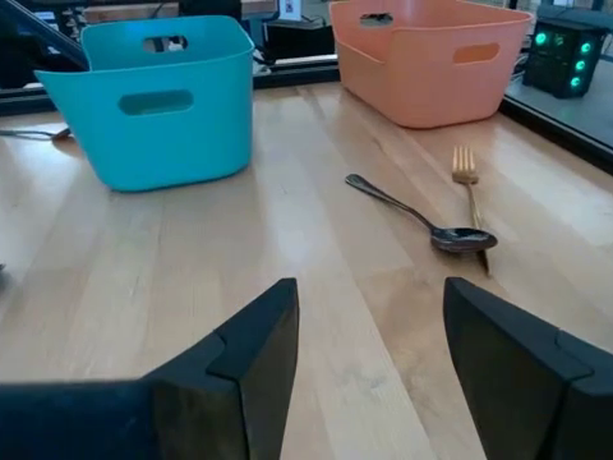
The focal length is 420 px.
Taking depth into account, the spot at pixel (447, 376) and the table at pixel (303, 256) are 137mm apart.
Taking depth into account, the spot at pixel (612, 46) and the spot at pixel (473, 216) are 3986mm apart.
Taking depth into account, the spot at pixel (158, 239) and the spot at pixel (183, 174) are 88mm apart.
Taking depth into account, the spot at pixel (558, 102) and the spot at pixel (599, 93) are 424mm apart.
